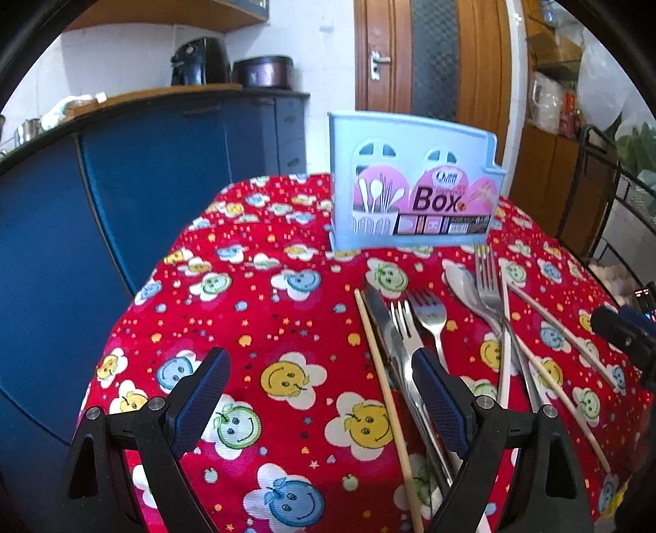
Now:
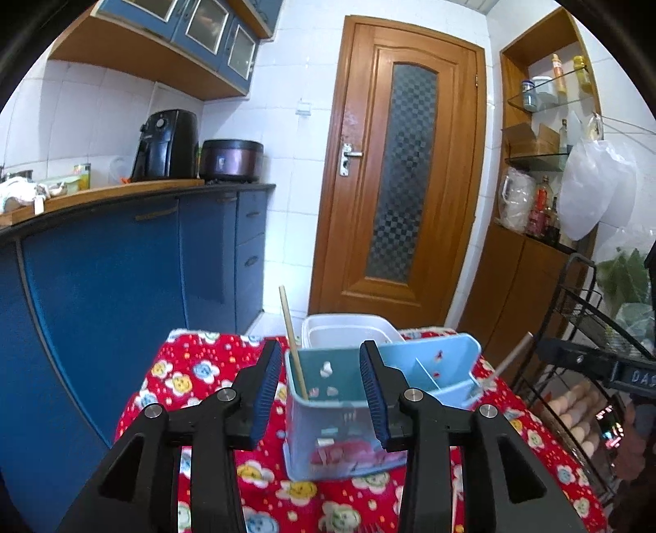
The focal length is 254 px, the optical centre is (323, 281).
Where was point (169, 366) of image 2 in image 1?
[222, 203]
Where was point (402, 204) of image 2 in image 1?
[436, 105]
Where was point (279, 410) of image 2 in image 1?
[325, 214]
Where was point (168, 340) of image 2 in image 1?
[222, 192]
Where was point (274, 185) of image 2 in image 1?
[308, 94]
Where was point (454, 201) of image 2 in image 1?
[487, 103]
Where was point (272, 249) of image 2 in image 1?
[313, 152]
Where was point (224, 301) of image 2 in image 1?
hidden
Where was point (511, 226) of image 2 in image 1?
[543, 126]
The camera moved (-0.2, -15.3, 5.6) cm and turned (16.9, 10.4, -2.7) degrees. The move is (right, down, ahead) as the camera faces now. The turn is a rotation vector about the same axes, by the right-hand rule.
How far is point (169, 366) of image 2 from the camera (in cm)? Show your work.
Same point in image 1: (222, 203)
Lens distortion: too large to triangulate
Estimated depth ≈ 31.4 cm
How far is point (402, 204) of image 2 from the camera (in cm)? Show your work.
Same point in image 1: (436, 105)
Lens distortion: too large to triangulate
Estimated depth ≈ 127.9 cm
